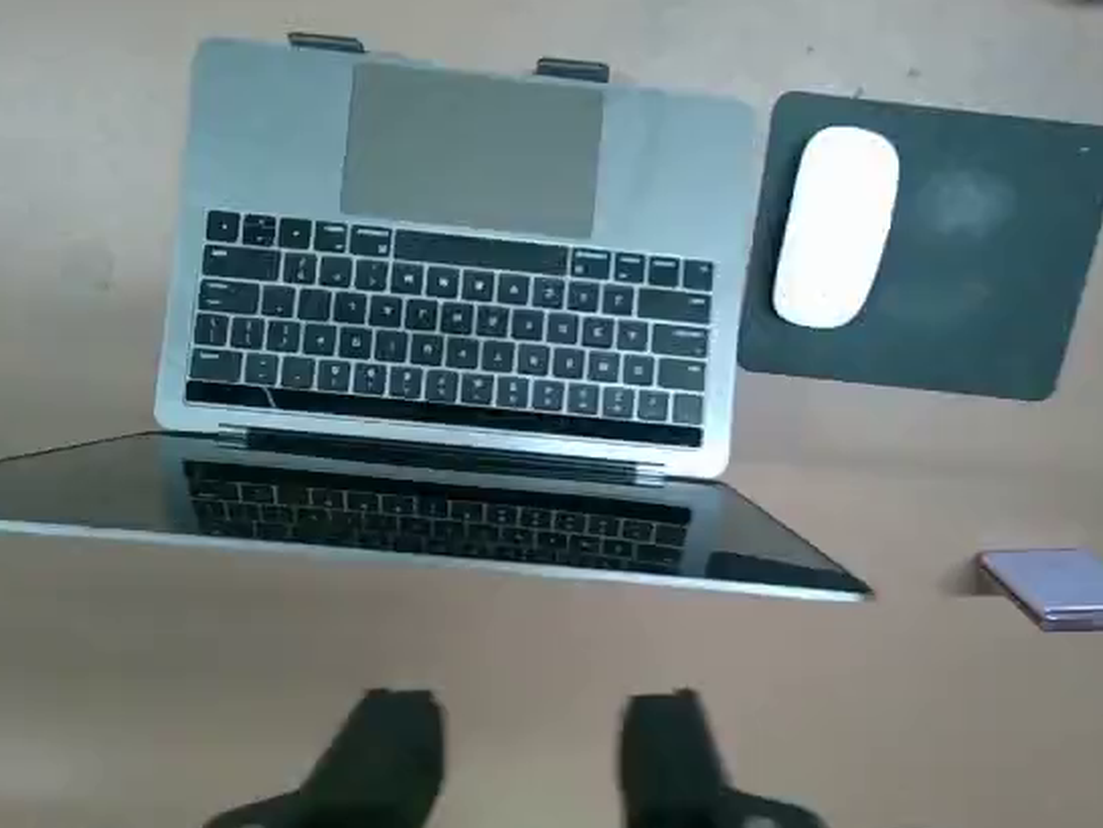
the silver laptop near (428, 254) end-to-end length ... 30.0 centimeters
depth to the phone near (1067, 588) ... 48.1 centimeters
the silver laptop near (428, 254) physical width ... 19.9 centimeters
the white mouse near (846, 183) camera distance ... 44.2 centimeters
measured distance the silver laptop near (428, 254) to the white mouse near (846, 183) ... 23.8 centimeters
approx. length of the white mouse near (846, 183) ... 11.2 centimeters
the white mouse near (846, 183) width (real) ... 5.9 centimeters
